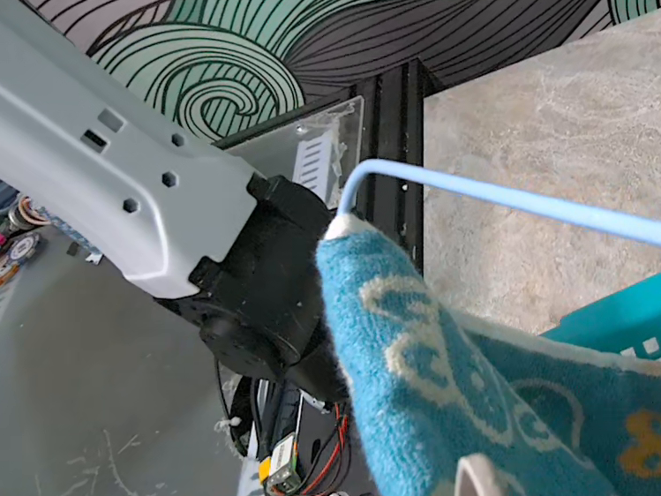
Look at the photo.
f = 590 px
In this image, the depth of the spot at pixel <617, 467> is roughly 21.5 centimetres.
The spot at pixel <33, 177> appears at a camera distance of 28.3 centimetres.
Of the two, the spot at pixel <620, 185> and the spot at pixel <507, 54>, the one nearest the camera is the spot at pixel <620, 185>.
